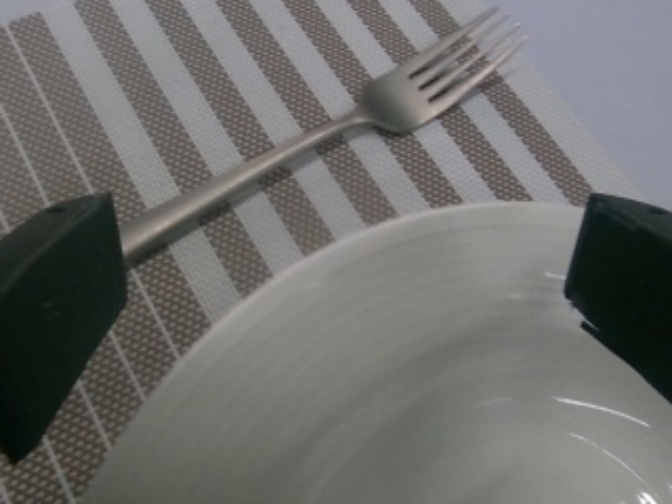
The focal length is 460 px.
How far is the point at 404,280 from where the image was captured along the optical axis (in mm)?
109

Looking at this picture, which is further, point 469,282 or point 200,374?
point 469,282

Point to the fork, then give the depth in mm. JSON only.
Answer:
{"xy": [397, 103], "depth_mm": 161}

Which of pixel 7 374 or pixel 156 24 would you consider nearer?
pixel 7 374

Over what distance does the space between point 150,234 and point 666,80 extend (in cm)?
20.4

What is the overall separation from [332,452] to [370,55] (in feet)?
0.442

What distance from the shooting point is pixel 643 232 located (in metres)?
0.074

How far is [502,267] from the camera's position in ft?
0.378

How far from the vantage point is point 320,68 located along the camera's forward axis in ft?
0.534

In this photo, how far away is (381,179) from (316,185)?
0.022 m

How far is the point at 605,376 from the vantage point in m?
0.125

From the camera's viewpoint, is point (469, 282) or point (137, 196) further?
point (137, 196)

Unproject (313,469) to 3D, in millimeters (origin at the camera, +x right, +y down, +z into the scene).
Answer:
(-5, 51, 106)

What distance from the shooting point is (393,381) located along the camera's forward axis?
0.112 m

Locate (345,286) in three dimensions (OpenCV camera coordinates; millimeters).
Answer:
(2, 8, 104)

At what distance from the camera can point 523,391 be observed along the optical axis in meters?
0.124

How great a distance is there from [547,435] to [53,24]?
0.660 ft

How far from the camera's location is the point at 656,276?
7.3 centimetres
